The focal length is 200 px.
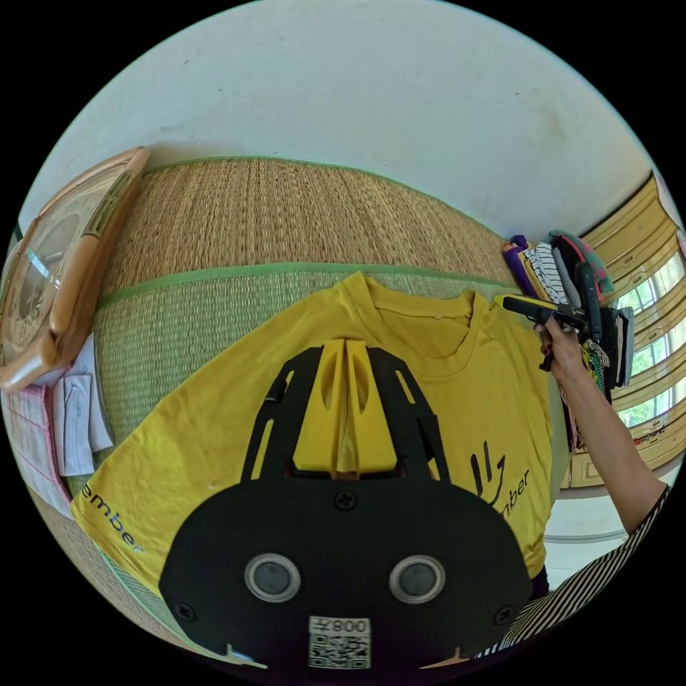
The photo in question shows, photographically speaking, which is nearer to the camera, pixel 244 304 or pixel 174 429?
pixel 174 429

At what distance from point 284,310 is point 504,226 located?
811 mm

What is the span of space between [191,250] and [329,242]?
0.152 metres

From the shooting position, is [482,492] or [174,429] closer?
[174,429]

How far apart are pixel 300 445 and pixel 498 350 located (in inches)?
13.93

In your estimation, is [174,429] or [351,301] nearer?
[174,429]

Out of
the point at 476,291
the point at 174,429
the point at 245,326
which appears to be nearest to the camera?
the point at 174,429

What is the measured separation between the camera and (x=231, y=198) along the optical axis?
0.183 metres

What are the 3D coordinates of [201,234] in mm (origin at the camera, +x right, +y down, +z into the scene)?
(-153, -119, 158)

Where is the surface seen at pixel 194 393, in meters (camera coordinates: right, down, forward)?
(-0.113, 0.034, 0.122)

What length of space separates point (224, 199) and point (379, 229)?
213 millimetres

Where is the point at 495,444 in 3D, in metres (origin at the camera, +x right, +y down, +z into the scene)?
(0.218, 0.143, 0.225)

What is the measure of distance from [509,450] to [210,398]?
0.403m

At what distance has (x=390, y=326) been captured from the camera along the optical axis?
0.669ft

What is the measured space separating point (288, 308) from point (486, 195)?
635mm

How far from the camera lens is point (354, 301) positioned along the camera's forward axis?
0.192m

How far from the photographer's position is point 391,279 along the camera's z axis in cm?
23.1

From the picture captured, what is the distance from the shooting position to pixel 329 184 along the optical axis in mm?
252

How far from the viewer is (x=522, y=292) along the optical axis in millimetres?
444

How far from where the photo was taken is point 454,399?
0.700ft

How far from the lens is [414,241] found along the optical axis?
28.0 centimetres

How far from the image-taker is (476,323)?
0.274 meters

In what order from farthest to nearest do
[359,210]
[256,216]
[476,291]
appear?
[476,291], [359,210], [256,216]
